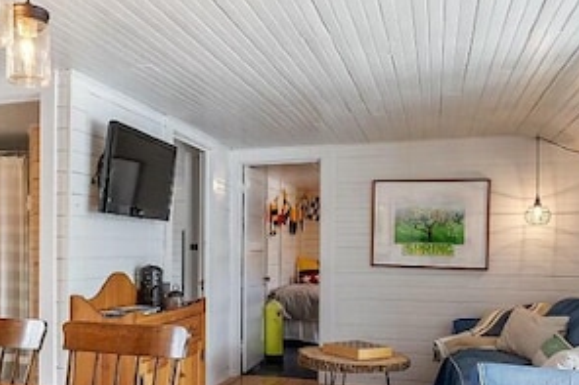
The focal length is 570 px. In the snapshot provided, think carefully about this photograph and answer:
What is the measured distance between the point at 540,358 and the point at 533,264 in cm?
164

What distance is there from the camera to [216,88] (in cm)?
367

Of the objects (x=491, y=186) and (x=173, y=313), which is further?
(x=491, y=186)

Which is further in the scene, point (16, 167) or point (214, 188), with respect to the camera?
point (214, 188)

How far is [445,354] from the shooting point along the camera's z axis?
4.39 m

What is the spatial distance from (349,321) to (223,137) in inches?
83.5

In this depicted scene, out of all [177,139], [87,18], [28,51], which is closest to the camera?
[28,51]

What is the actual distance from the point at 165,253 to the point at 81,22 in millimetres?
2246

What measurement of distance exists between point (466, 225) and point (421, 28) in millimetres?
2949

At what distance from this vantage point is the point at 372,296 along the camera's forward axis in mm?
5470

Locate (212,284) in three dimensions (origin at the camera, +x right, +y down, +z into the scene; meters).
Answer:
(-0.74, 0.88, 5.31)

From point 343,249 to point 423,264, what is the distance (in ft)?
2.52

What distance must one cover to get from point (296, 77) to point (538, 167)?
9.25 feet

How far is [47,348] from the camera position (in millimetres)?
3111

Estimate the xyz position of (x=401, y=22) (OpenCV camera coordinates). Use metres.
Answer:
(0.49, -0.74, 2.67)

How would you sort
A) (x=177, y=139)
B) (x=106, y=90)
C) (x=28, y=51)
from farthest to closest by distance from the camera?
(x=177, y=139)
(x=106, y=90)
(x=28, y=51)

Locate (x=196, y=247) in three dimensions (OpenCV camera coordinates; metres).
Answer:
(-0.88, 0.53, 5.34)

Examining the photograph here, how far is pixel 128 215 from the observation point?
141 inches

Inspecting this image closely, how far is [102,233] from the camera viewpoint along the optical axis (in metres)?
3.48

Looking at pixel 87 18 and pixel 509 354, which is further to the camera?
pixel 509 354

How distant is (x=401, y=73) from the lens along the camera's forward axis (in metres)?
3.43

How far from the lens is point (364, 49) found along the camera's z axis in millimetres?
3018

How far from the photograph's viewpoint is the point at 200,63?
10.4ft
